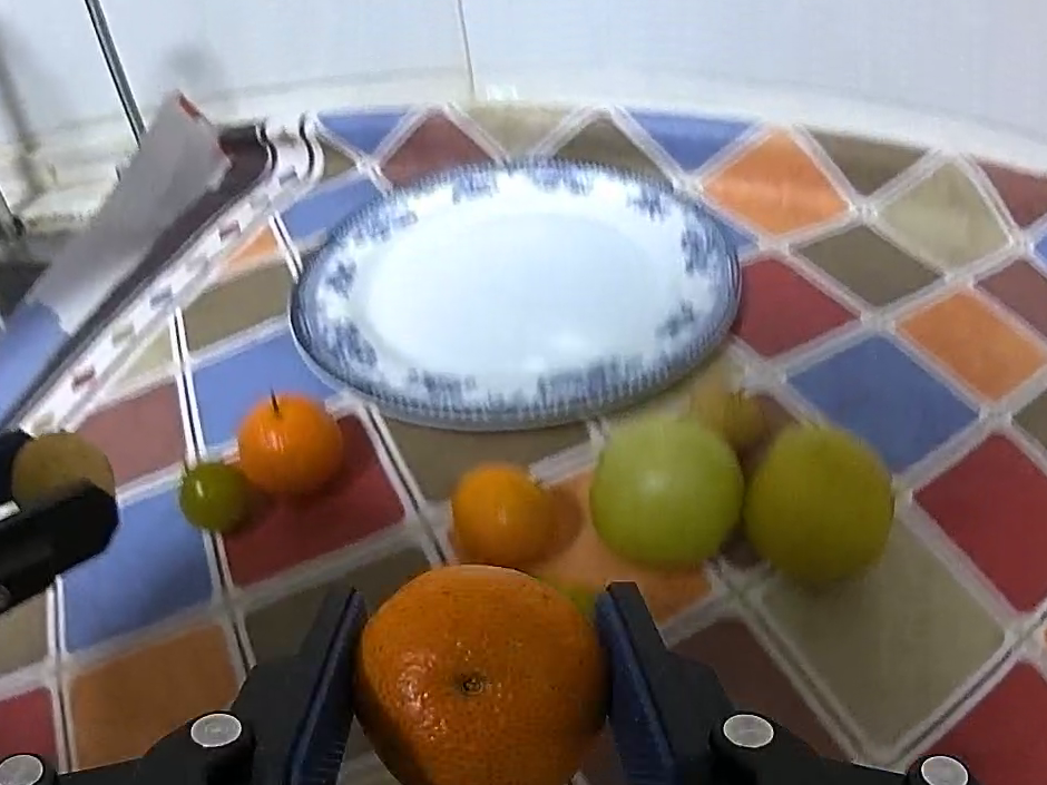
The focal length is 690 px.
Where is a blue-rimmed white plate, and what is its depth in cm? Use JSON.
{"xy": [516, 295], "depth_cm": 32.9}
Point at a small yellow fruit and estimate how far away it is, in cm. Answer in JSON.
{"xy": [819, 506], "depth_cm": 18.0}
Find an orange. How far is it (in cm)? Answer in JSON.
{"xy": [479, 677], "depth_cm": 9.3}
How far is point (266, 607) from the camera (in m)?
0.225
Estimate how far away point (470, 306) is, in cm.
32.7
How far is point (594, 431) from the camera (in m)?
0.264
